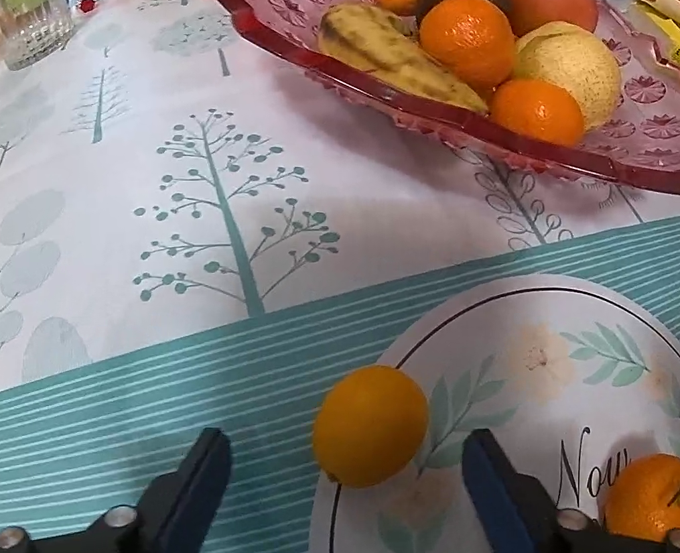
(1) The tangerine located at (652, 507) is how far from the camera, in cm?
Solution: 8.9
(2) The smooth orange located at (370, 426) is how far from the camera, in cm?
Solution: 10.4
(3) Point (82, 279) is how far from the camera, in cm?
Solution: 15.3
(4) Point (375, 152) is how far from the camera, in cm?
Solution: 19.3
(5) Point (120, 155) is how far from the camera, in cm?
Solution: 19.0
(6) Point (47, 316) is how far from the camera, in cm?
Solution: 14.3
